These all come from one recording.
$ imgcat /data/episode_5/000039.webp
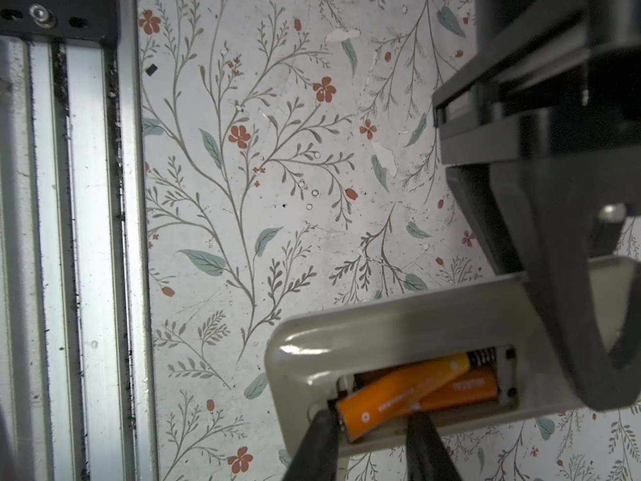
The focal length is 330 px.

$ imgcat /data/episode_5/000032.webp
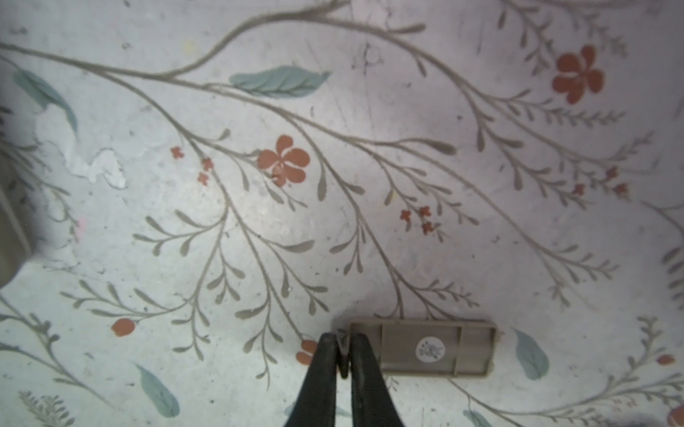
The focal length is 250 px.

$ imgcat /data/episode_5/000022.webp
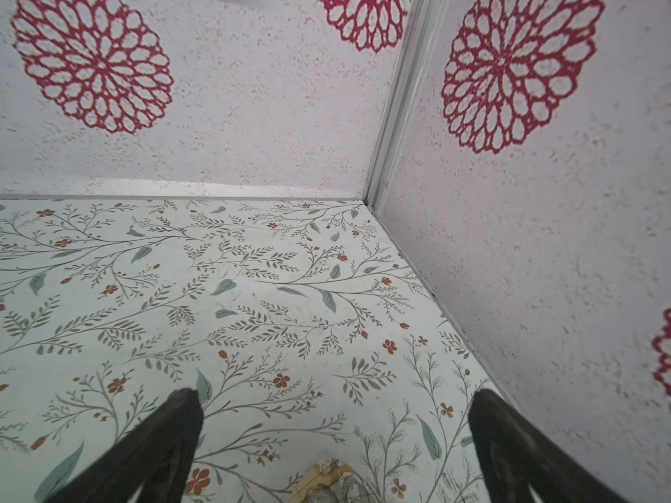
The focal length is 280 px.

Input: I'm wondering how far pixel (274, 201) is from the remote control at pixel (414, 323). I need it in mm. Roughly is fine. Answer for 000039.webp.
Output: 199 mm.
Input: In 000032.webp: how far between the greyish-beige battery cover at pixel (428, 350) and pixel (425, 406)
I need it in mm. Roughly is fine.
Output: 30 mm.
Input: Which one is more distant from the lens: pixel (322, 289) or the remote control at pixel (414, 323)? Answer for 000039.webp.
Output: Pixel (322, 289).
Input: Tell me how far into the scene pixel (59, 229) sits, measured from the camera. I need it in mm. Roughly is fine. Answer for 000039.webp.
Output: 256 mm.
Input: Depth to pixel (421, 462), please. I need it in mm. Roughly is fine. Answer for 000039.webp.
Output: 71 mm.
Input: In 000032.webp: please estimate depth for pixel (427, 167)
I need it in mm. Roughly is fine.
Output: 79 mm.
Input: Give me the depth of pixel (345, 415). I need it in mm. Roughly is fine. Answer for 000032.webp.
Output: 113 mm.
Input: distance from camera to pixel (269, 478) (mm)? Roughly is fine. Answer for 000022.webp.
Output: 217 mm.
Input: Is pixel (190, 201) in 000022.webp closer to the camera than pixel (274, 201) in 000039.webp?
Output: No.
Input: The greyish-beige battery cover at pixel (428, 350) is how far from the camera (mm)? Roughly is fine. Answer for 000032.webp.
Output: 99 mm.
